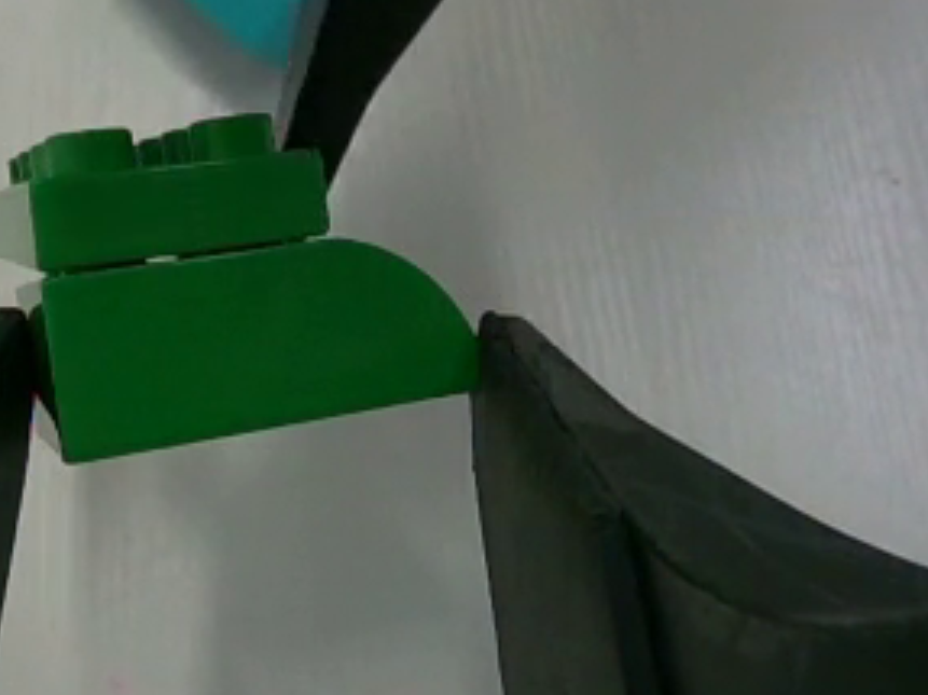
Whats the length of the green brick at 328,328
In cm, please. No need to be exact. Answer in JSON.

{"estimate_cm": 5}

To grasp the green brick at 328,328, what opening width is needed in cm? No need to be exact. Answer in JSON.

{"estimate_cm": 2}

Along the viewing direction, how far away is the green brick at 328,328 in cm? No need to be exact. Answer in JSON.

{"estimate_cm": 14}

